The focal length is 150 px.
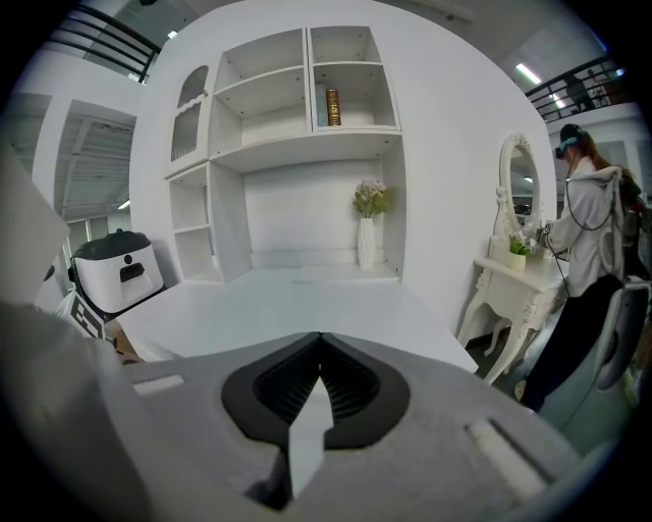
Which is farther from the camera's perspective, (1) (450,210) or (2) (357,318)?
(1) (450,210)

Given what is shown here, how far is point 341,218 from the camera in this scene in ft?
2.342

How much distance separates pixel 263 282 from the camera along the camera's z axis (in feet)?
1.945

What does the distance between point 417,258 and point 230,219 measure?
92.5 cm

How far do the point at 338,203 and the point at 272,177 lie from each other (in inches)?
13.69

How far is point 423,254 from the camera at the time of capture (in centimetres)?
72.9

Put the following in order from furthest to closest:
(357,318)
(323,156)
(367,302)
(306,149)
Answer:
1. (323,156)
2. (306,149)
3. (367,302)
4. (357,318)

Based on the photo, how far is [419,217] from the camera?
679 mm

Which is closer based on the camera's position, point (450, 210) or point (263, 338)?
point (263, 338)

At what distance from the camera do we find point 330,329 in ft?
1.059

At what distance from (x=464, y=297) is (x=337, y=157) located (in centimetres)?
111.2

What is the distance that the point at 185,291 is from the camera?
20.38 inches

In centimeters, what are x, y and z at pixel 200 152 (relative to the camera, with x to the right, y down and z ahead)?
(-47.6, -40.9, 42.6)

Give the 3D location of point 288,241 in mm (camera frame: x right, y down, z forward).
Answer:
(-177, -89, 760)

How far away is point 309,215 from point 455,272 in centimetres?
89.3

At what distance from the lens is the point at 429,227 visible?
0.689 metres

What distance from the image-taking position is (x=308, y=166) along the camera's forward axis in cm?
65.9

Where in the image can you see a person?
[591, 256]
